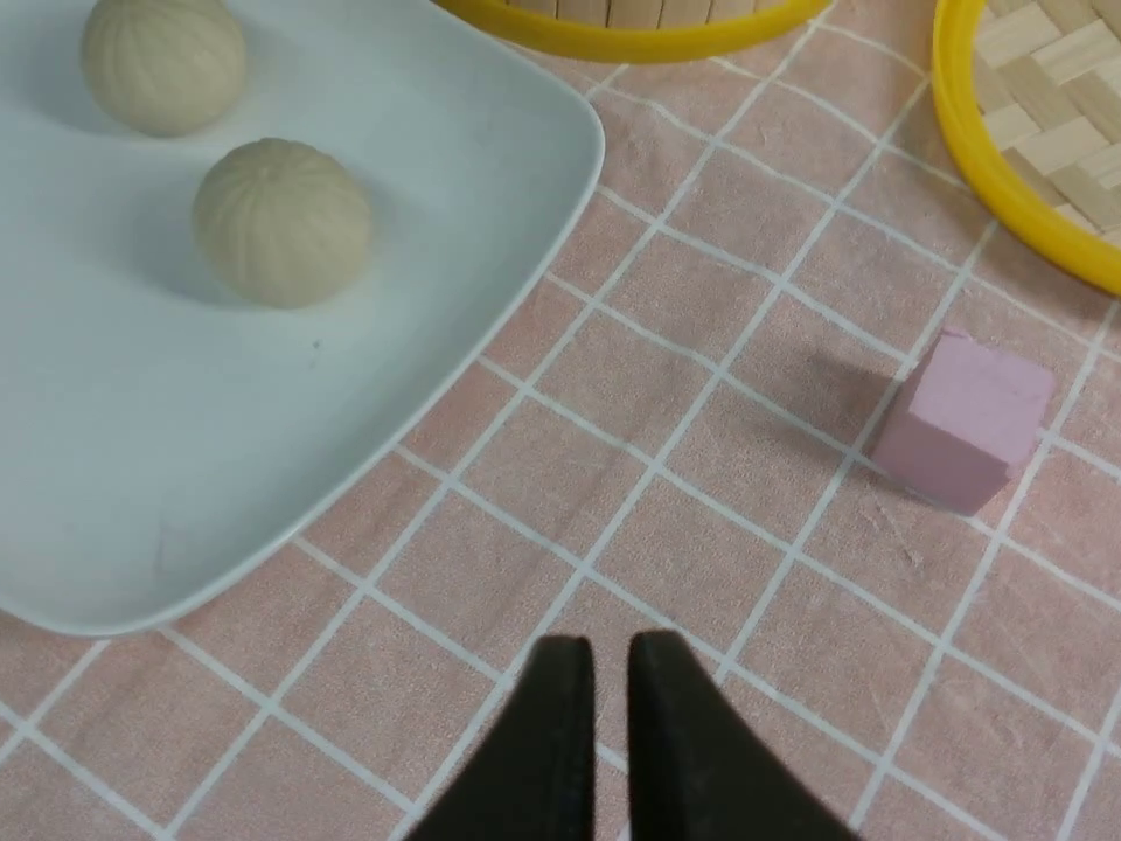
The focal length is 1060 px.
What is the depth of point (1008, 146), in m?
0.39
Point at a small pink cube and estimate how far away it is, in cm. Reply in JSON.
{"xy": [958, 436], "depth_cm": 29.6}
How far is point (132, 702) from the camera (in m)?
0.28
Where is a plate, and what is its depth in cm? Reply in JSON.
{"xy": [91, 428], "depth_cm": 31.7}
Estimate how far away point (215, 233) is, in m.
0.31
